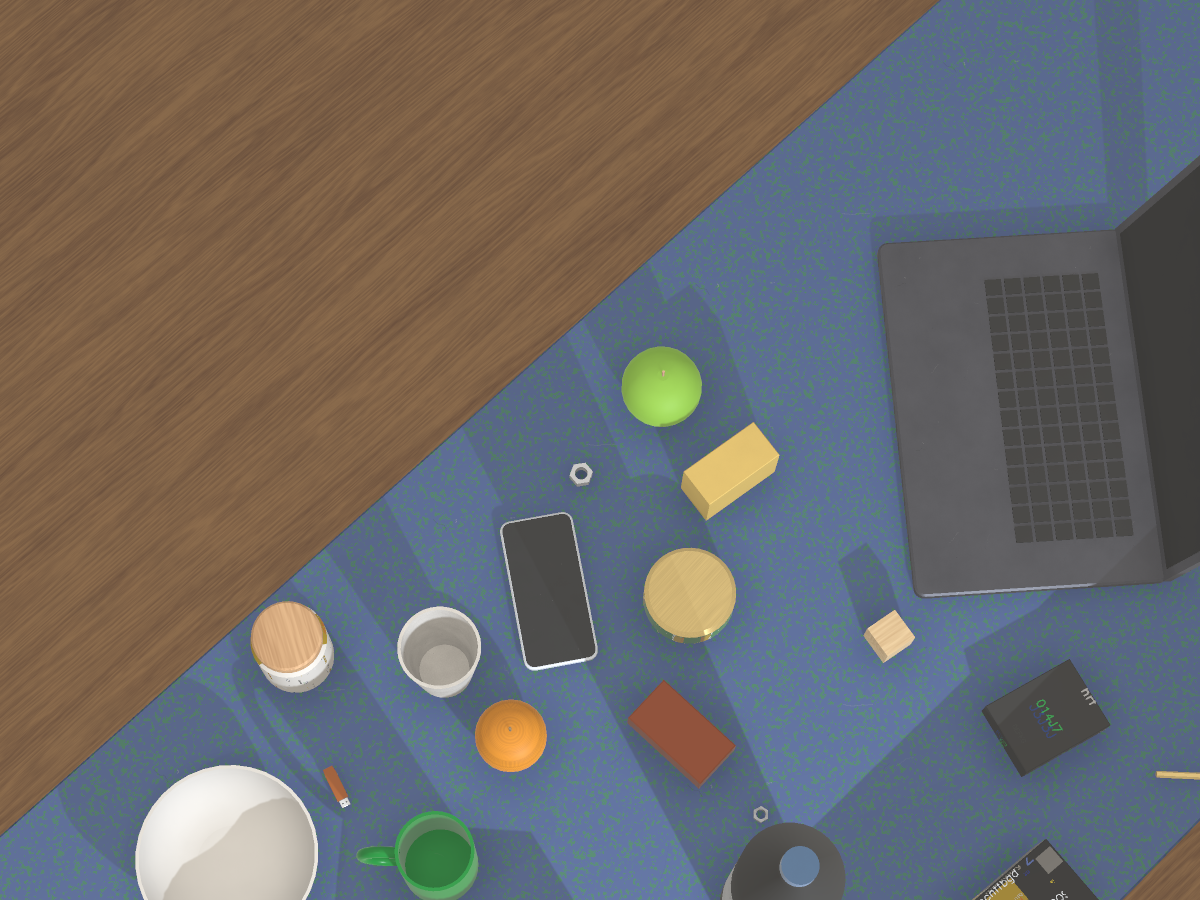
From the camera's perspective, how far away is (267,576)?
119.67 inches

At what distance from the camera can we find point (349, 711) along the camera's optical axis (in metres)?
2.232

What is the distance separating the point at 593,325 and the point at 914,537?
369mm

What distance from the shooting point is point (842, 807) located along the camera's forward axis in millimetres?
2214

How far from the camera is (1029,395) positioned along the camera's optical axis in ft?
7.594

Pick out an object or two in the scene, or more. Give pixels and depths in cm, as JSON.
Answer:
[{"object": "cup", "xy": [439, 650], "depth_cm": 224.6}, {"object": "box", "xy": [1045, 717], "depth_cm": 221.2}]

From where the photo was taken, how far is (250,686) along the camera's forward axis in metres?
2.238

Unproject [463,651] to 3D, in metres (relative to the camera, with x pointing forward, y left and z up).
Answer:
(2.241, 0.126, -0.186)

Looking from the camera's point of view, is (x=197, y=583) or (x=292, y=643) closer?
(x=292, y=643)

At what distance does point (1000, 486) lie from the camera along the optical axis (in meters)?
2.290

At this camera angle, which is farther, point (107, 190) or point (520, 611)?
point (107, 190)

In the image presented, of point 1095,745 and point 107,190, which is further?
point 107,190

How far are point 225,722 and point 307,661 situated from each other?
13.3 cm

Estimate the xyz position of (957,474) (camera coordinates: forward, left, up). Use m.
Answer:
(2.293, -0.338, -0.023)

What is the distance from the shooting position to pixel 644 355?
2272mm

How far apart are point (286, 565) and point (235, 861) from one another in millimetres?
888

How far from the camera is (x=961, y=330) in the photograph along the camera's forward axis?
7.656ft

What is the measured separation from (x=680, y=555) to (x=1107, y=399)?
1.447 feet
